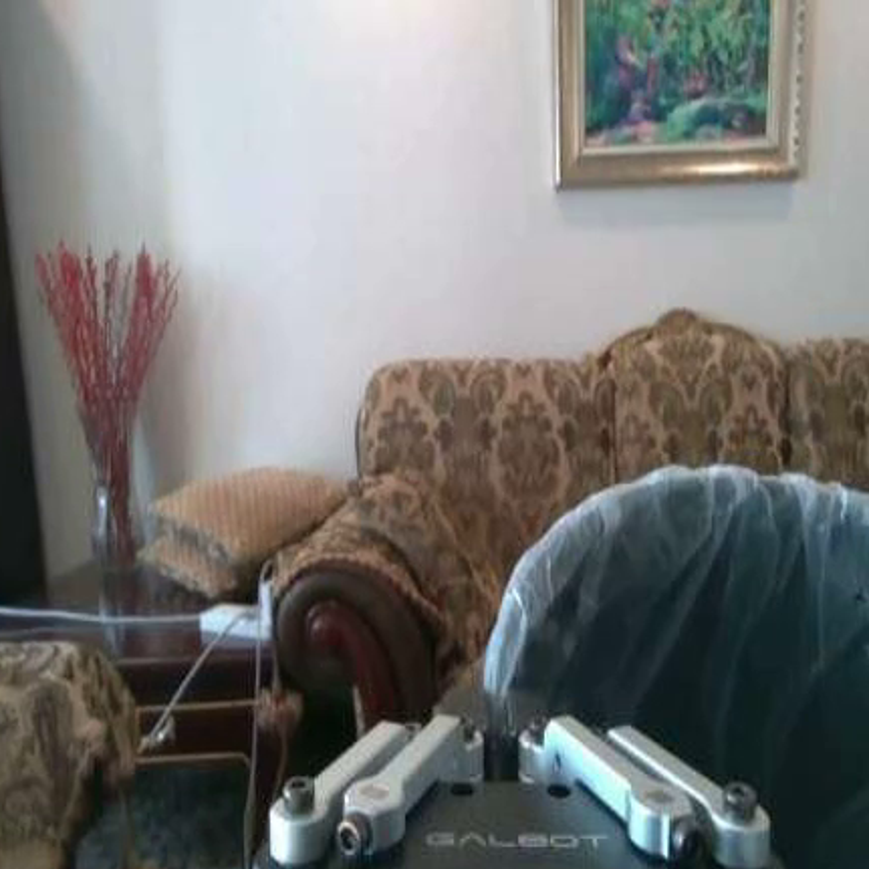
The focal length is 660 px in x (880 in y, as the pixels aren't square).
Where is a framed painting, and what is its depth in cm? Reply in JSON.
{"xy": [676, 89], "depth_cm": 211.5}
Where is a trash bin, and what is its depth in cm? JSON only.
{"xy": [845, 654], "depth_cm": 27.5}
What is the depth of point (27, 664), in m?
0.91
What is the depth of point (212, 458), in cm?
222.8
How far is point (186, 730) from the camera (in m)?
1.46
